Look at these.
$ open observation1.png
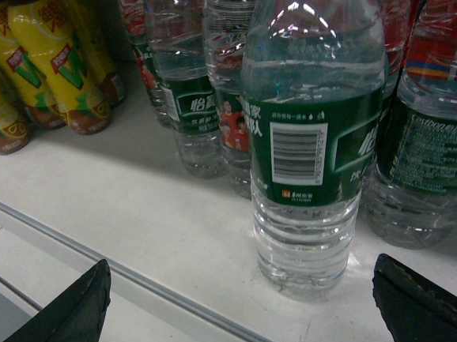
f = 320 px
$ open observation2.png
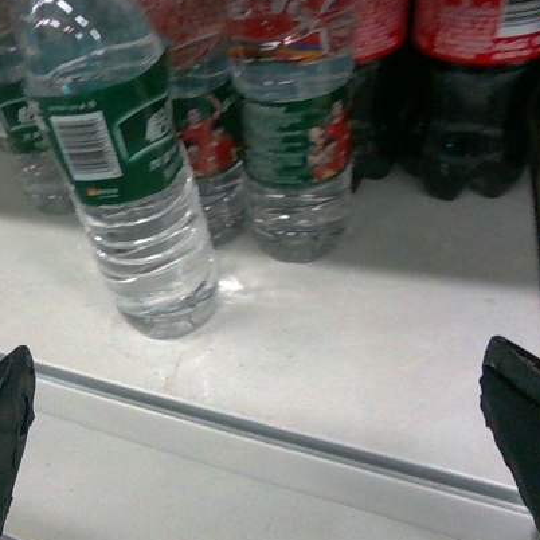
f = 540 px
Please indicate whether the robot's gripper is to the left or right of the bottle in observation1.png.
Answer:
left
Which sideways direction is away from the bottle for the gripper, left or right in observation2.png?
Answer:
right
